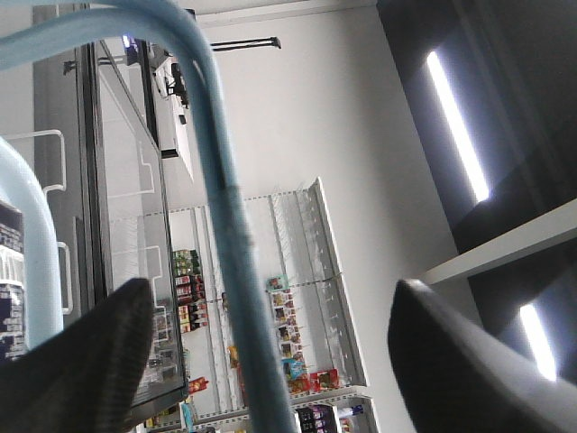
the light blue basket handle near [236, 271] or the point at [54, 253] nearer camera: The light blue basket handle near [236, 271]
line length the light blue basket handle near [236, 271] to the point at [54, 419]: 1.7 inches
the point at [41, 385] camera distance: 2.7 inches
